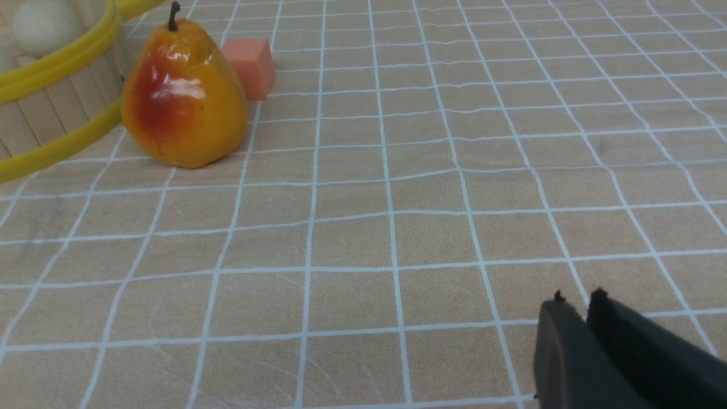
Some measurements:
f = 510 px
I want to know how far the point at column 503, row 140 is from the camera. Round it. 14 inches
How far are the point at column 297, row 384 and the point at column 645, row 303 from each other? Round it. 7 inches
Which of the point at column 297, row 384 and the point at column 180, row 26 is the camera farther from? the point at column 180, row 26
i need the depth for the point at column 141, row 282
Round it. 11 inches
Say the depth of the point at column 129, row 330. Round it. 10 inches
